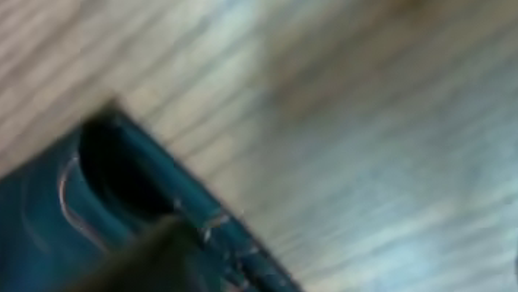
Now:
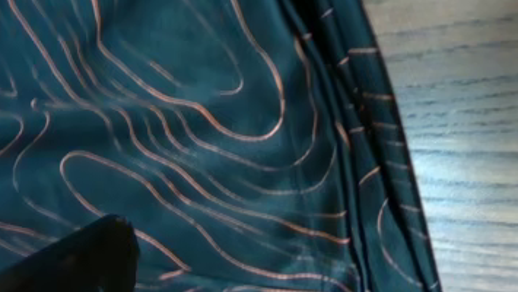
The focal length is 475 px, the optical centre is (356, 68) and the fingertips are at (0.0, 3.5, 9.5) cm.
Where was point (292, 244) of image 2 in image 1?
out of view
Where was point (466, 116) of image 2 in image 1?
[327, 233]
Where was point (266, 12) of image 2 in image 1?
[111, 228]
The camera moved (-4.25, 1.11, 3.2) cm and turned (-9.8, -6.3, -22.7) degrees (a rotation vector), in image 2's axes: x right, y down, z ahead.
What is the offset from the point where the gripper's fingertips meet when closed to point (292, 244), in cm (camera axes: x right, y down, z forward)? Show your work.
Match in image 1: out of view, so can't triangulate
Depth: about 18.4 cm
Right of the camera = (x - centre x) * depth / focal length = (292 - 356) * 18.4 / 475 = -2.5 cm
Down from the camera = (y - centre y) * depth / focal length = (244 - 68) * 18.4 / 475 = 6.8 cm
From the fingertips = (right, down, depth) - fingertips = (-2.5, 6.8, 18.4) - (0.0, 3.5, 9.5) = (-2.5, 3.3, 8.9) cm
Would closing now pinch that exact spot? no
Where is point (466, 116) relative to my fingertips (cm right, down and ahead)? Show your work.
Match in image 1: (327, 233)
Lens distortion: small
Without the rotation = (327, 233) rotated by (9.8, 6.3, 22.7) degrees = (335, 135)
Parallax in x = 335 - 466 = -131 px
Pixels from centre = 335 - 356 = -21 px
Depth = (focal length * move right - pixels from centre * move ahead) / parallax = (475 * (-4.25) - (-21) * 3.2) / (-131) = (-2018.75 - (-67.2)) / (-131) = -1951.55 / (-131) = 14.9 cm
Right of the camera = (x - centre x) * depth / focal length = (466 - 356) * 14.9 / 475 = 3.5 cm
Down from the camera = (y - centre y) * depth / focal length = (116 - 68) * 14.9 / 475 = 1.5 cm
From the fingertips = (right, down, depth) - fingertips = (3.5, 1.5, 14.9) - (0.0, 3.5, 9.5) = (3.5, -2.0, 5.4) cm
Would closing now pinch that exact spot? no
